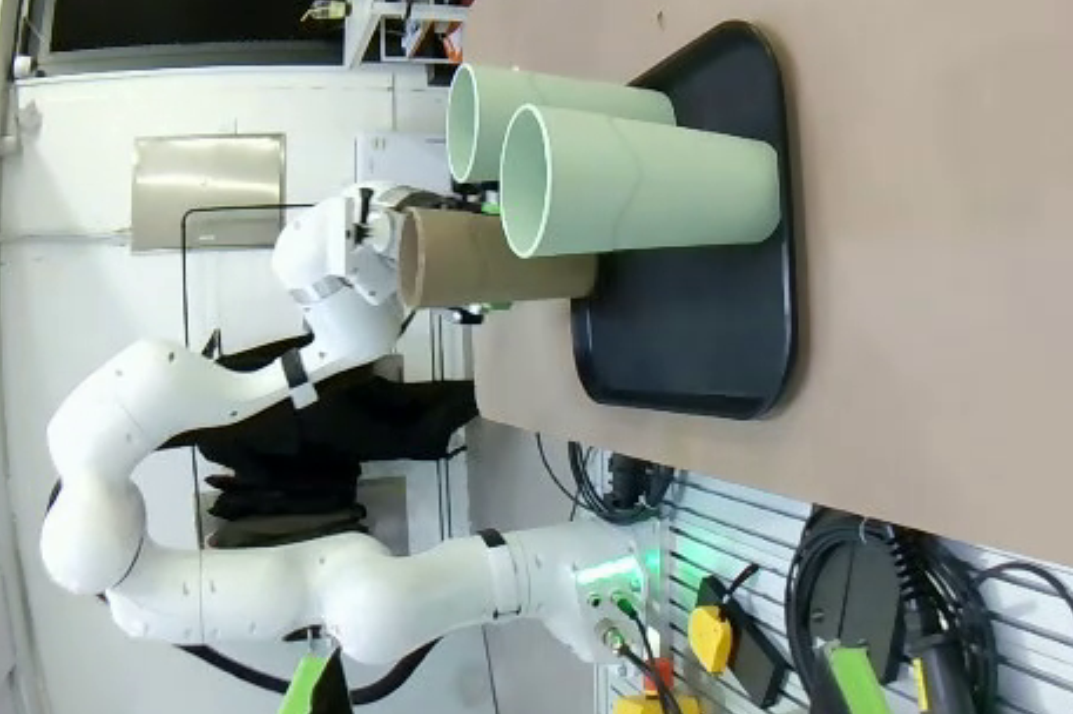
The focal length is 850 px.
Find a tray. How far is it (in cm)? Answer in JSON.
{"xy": [684, 327], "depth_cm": 62.6}
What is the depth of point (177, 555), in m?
0.854
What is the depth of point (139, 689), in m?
3.862
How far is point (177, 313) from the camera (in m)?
3.793
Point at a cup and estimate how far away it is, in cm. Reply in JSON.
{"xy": [590, 184], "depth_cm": 43.9}
